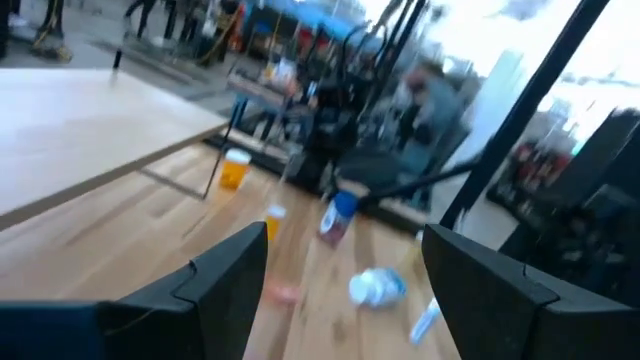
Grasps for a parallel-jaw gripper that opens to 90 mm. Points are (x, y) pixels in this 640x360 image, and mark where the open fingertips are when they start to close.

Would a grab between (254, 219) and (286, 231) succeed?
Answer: Yes

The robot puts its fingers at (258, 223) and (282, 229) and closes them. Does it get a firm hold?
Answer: Yes

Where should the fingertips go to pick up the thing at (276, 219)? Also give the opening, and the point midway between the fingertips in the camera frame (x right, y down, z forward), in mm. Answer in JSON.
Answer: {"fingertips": [[257, 220], [283, 231]], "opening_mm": 44, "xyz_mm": [-82, 69, 515]}

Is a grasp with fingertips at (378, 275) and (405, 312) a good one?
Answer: Yes

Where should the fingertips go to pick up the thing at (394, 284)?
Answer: [[347, 276], [381, 315]]

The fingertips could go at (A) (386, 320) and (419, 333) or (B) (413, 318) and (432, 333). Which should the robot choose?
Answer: B

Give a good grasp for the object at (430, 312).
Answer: [[414, 316], [432, 333]]

